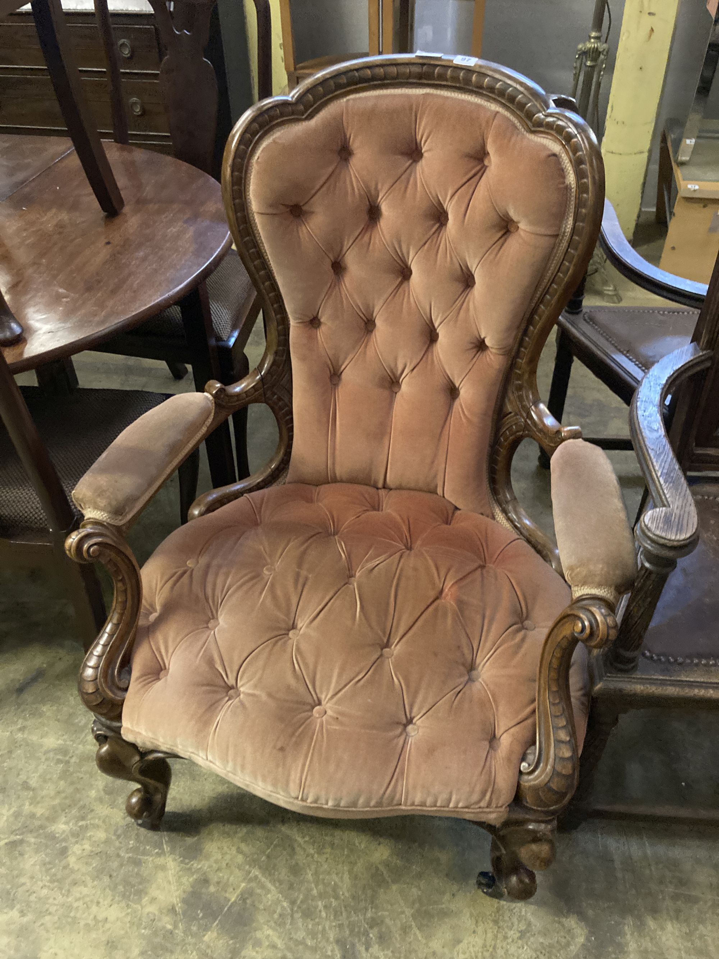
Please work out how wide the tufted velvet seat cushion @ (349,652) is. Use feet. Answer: 1.9 ft
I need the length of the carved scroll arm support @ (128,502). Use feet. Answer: 1.5 ft
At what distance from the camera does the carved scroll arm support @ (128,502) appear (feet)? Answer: 4.0 ft
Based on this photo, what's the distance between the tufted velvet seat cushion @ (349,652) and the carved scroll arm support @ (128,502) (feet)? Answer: 1.1 ft
